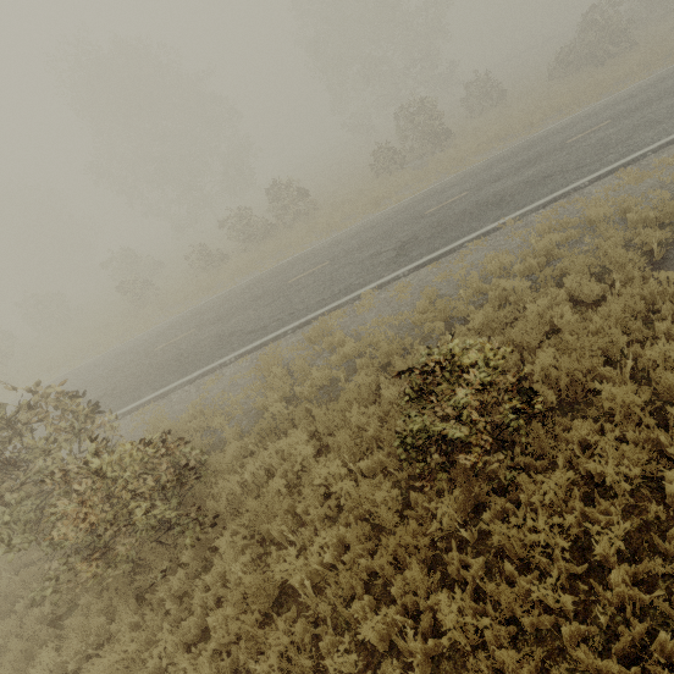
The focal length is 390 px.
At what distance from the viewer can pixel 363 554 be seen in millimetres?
5430

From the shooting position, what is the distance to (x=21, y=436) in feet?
24.0

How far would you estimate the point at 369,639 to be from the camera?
4.67 meters

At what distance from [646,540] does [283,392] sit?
6.78m

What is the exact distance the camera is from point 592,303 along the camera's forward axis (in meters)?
7.27

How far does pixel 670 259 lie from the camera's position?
7285mm

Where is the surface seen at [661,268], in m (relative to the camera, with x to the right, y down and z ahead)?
(6.28, -1.34, 7.21)

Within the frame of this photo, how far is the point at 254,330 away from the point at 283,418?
4.89 metres

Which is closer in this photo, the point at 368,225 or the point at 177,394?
the point at 177,394

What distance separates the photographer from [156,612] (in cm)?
612

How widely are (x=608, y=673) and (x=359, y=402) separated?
16.6ft

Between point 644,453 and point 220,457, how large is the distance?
6.52 metres

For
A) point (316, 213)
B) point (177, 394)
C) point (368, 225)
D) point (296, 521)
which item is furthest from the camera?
point (316, 213)

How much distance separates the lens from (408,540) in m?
4.74

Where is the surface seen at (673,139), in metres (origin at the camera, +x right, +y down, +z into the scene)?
(9.67, -5.67, 10.49)

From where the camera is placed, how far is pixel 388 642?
14.9ft

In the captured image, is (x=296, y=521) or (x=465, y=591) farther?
(x=296, y=521)

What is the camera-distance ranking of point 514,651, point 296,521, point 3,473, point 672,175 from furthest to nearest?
1. point 672,175
2. point 3,473
3. point 296,521
4. point 514,651

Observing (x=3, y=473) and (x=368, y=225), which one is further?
(x=368, y=225)

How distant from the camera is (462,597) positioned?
454 cm
